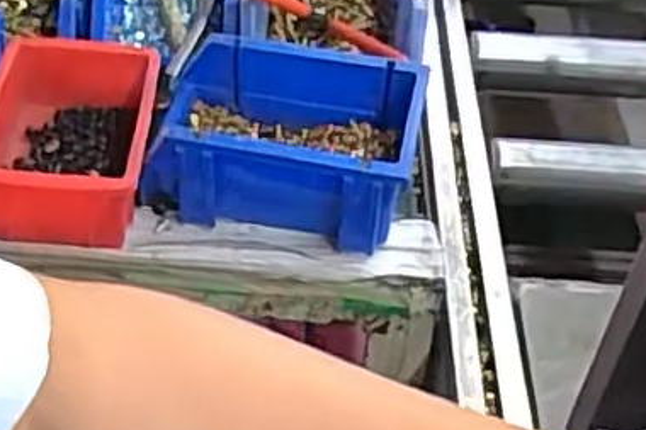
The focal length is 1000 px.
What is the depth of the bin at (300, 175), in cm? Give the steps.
Edge pixels: (161, 120), (413, 168)
Actual size ≈ 15.4 cm
Apparent size = √((413 - 161)² + (168 - 120)²) = 257 px
Depth = focal length × actual size / apparent size = 1000 × 15.4 / 257 = 59.9 cm
